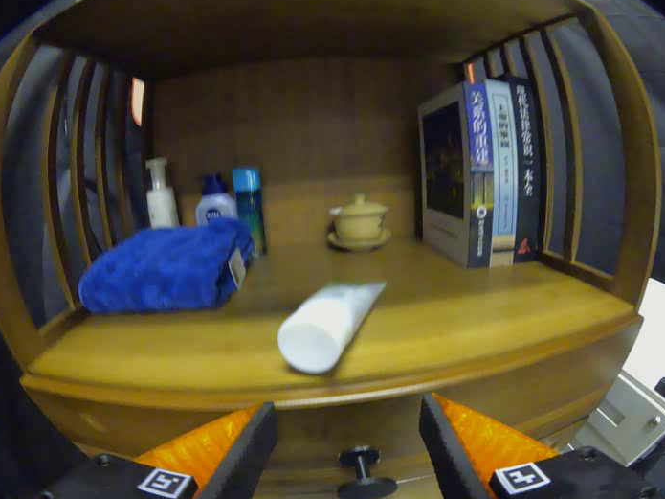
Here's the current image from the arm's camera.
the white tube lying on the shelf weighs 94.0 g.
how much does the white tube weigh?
94.0 g
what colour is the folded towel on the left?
the folded towel is bright blue.
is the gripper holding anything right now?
no, it's empty
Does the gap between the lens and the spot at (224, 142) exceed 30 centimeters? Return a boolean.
True
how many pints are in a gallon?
8 pints
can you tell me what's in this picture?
a wooden shelf holds a folded towel, some bottles, a white tube, a small lidded cup and a few upright books, with an open gripper in front.
